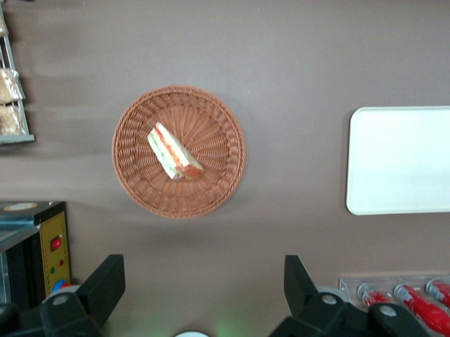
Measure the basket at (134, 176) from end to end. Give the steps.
Real span ≈ 29.1 cm
Opposite edges: (131, 104), (226, 199)
Apparent span = sqrt((226 - 131)^2 + (199 - 104)^2) = 134 px
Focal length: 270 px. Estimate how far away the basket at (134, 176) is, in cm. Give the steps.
Distance from the camera = focal length * real span / apparent span = 270 * 29.1 / 134 = 58.6 cm
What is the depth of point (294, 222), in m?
0.69
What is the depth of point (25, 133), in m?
0.60
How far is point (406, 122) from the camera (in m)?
0.66
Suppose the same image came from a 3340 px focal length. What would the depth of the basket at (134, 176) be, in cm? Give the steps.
Distance from the camera = focal length * real span / apparent span = 3340 * 29.1 / 134 = 725.3 cm
